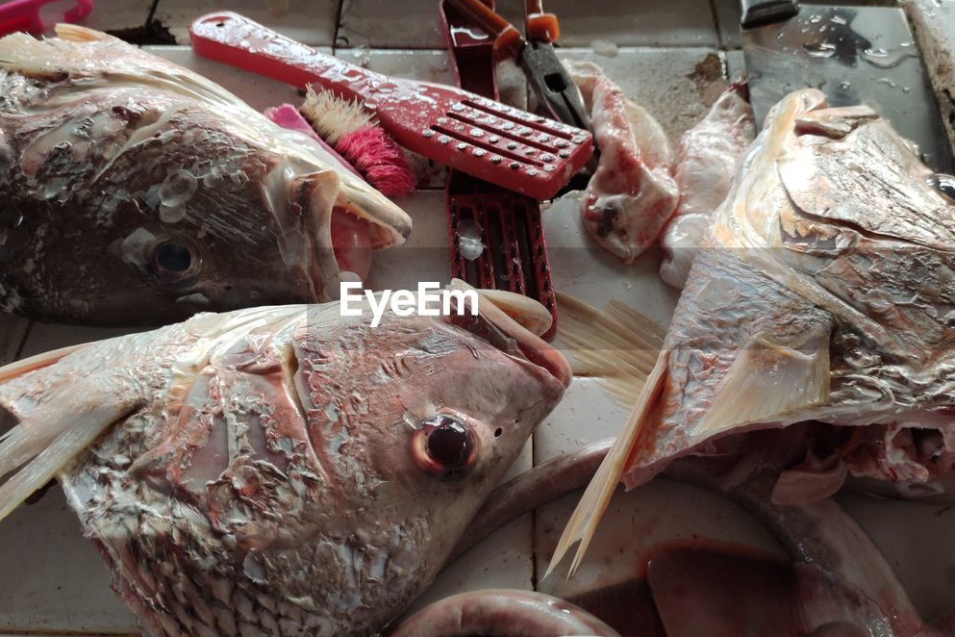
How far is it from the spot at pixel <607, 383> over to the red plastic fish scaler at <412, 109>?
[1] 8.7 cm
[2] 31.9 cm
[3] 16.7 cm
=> 3
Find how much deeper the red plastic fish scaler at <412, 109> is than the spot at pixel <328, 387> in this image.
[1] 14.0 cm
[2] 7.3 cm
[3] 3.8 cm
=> 1
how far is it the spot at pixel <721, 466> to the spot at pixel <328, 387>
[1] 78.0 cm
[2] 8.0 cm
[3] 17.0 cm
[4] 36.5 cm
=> 3
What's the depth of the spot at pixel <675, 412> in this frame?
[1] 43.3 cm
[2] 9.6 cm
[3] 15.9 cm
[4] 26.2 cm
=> 1
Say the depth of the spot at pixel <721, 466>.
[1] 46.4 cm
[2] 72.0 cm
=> 1
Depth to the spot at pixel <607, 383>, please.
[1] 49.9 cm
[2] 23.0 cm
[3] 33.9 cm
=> 1
